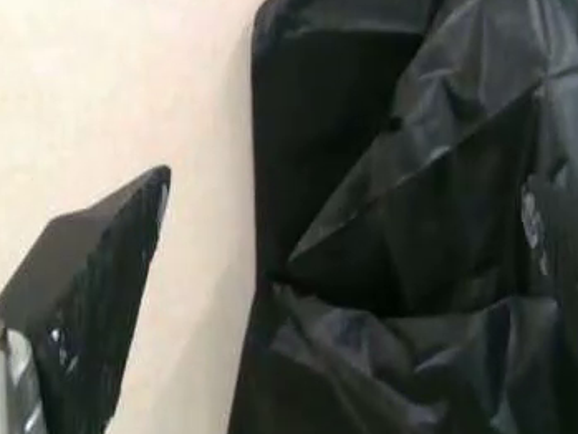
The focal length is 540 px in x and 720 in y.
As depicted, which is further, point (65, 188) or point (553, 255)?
point (65, 188)

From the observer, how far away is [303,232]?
10.74 inches

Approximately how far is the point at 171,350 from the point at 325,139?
123 millimetres

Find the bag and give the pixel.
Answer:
(464, 297)

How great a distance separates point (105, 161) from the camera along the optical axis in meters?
0.261

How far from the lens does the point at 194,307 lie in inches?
11.53

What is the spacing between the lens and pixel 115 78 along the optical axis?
0.250 m

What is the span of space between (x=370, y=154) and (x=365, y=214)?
21mm

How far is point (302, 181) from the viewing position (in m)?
0.264

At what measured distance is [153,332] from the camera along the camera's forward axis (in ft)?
0.958

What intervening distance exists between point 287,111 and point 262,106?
0.042ft

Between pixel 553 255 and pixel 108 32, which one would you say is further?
pixel 108 32

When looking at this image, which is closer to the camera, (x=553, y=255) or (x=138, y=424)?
(x=553, y=255)

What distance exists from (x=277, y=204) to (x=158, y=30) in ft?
0.275

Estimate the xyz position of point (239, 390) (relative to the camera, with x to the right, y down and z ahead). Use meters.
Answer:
(-0.027, 0.071, 0.296)

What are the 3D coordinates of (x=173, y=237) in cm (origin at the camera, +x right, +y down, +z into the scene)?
(-6.0, 0.8, 28.0)

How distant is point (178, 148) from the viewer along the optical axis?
0.266m

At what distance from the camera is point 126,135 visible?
25.9cm
